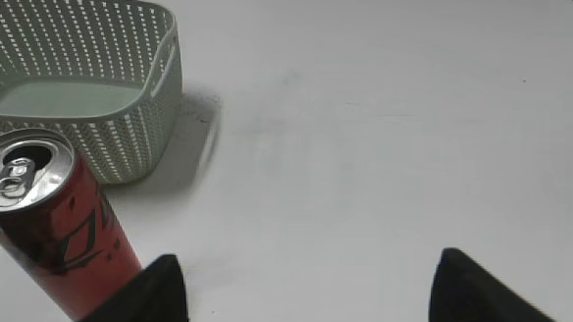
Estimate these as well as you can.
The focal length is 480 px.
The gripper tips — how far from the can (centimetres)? 16.9 cm
